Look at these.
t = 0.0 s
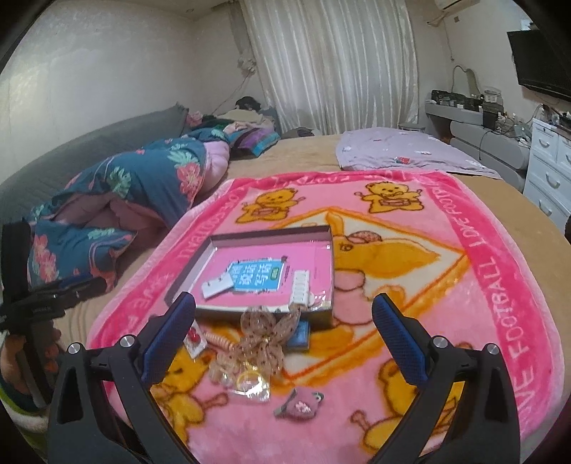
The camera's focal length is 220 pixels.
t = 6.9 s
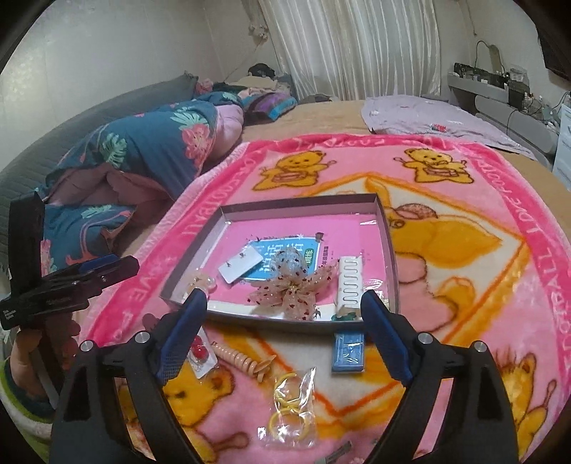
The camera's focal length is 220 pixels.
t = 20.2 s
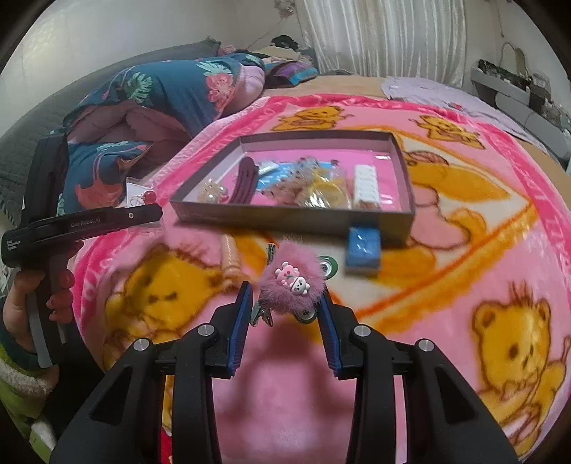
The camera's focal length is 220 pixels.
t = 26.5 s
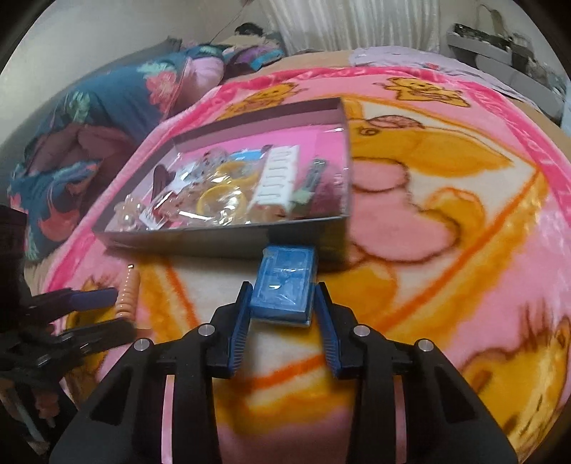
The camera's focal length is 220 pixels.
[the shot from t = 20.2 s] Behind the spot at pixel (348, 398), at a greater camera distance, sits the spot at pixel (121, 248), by 17.2 centimetres.
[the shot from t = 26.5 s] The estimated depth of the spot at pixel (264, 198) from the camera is 13.5 centimetres.
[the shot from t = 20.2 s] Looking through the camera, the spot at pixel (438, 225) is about 20.8 centimetres away.
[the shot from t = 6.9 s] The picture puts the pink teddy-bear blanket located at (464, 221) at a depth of 28.1 centimetres.
